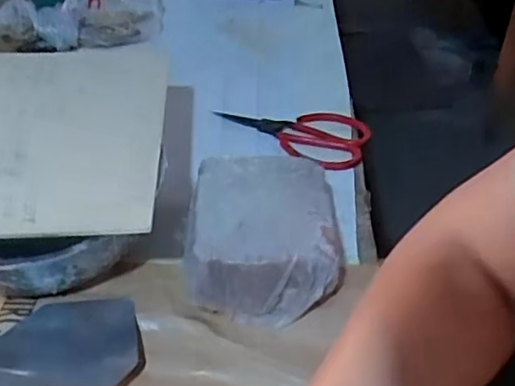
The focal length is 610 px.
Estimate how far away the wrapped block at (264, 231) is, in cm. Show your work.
Opposite edges: (266, 155), (266, 327)
Physical size ≈ 14.8 cm
Apparent size = 327 - 155 = 172 px
Distance = focal length * physical size / apparent size = 610 * 14.8 / 172 = 52.5 cm
